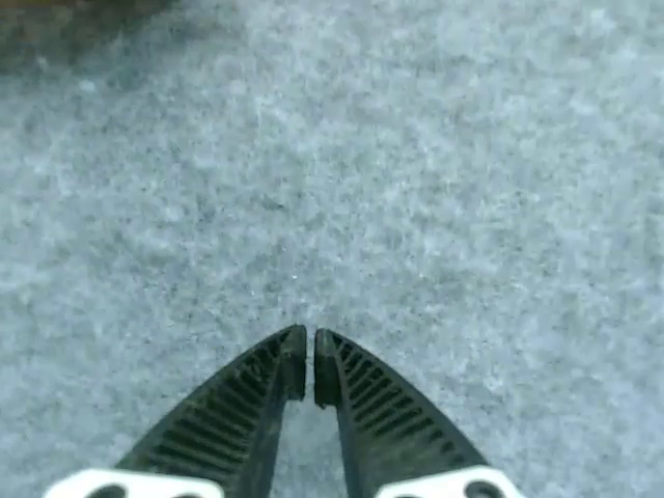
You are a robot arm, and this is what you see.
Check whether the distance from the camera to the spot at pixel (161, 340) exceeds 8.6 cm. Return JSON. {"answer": true}
